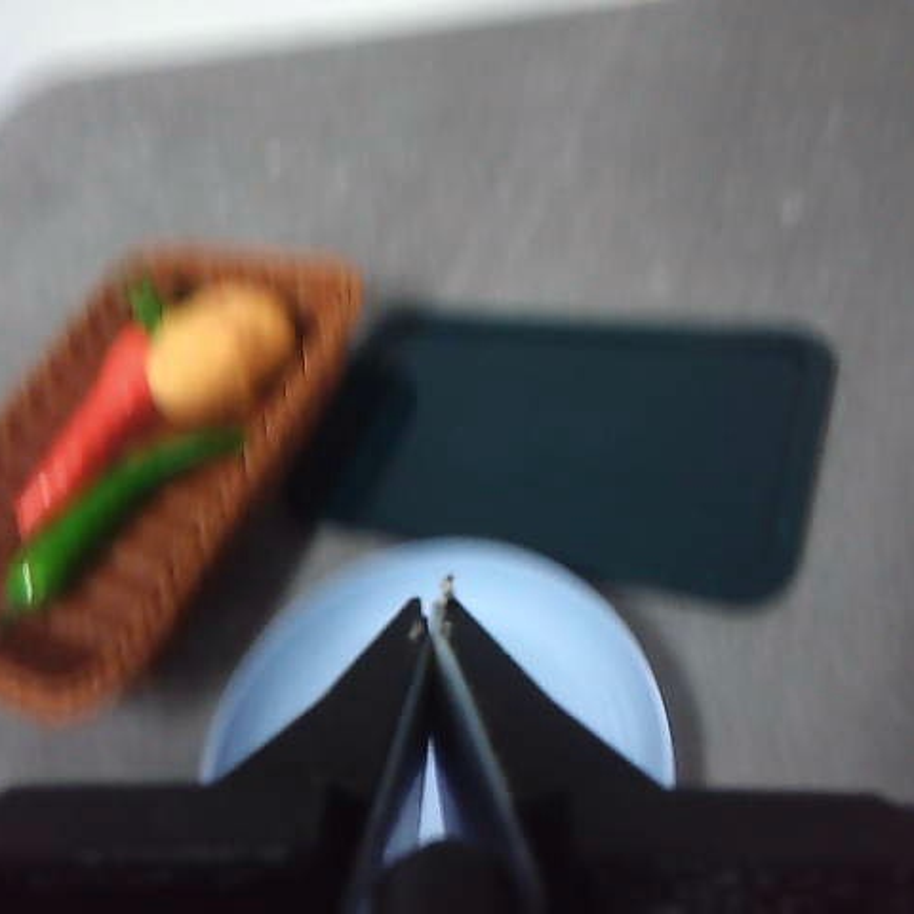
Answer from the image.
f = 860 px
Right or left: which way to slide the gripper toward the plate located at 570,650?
right
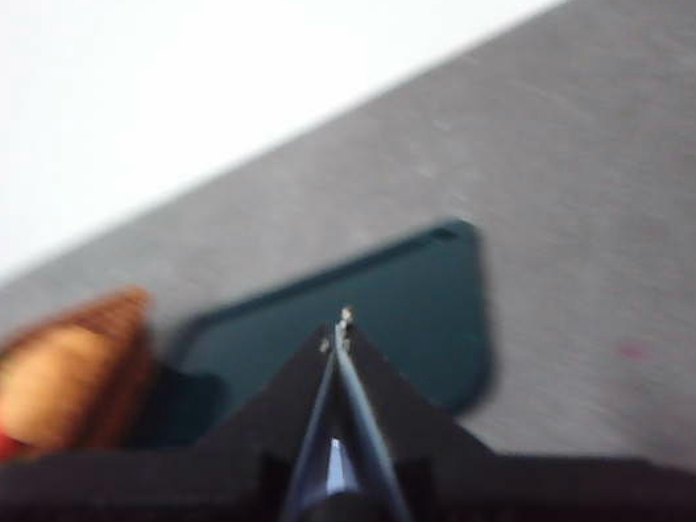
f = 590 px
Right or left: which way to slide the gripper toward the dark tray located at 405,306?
right
